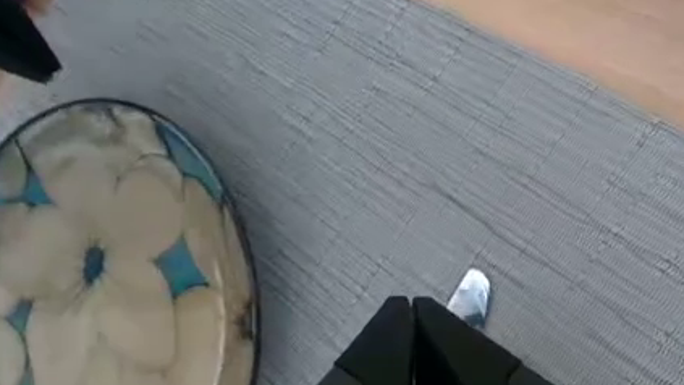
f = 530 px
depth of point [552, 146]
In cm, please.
I'd say 19cm.
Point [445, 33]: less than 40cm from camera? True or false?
True.
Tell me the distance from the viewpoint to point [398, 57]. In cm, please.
I'd say 23cm.
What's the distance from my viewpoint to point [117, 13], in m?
Estimated at 0.31m.
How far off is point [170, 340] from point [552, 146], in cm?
Close to 18cm.
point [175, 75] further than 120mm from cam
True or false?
True.
